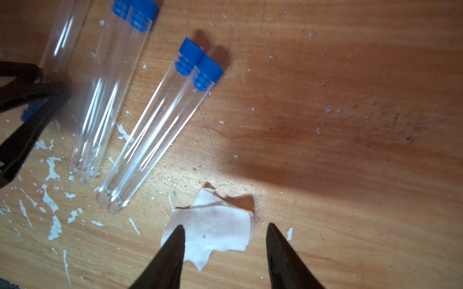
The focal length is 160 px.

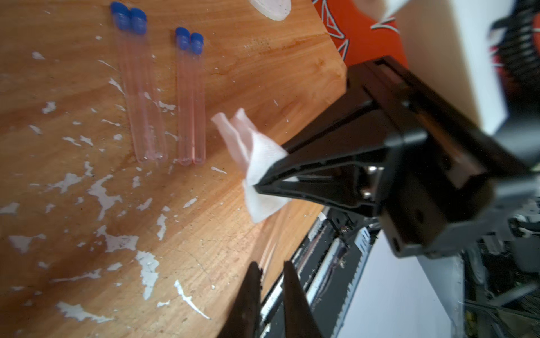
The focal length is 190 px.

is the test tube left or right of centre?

left

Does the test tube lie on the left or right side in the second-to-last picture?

left

